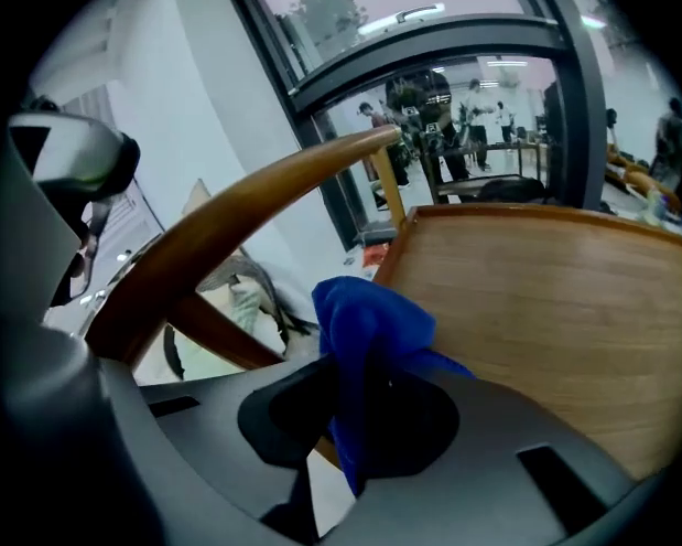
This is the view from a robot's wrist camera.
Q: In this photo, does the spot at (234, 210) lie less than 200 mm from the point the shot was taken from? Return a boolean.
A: true
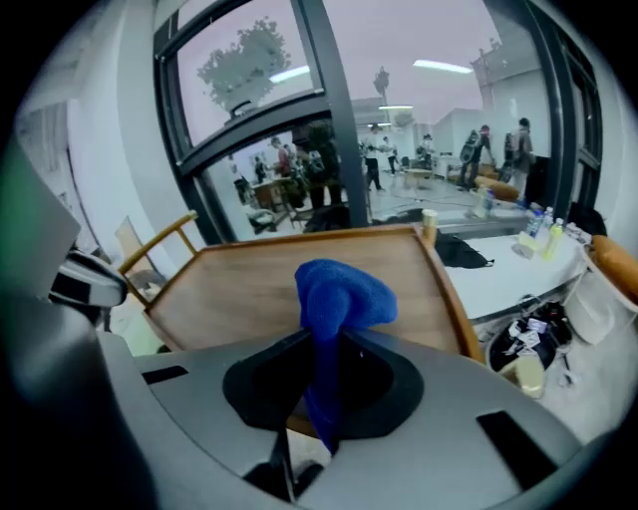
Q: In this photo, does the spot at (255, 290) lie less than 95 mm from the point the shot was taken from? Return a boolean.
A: false
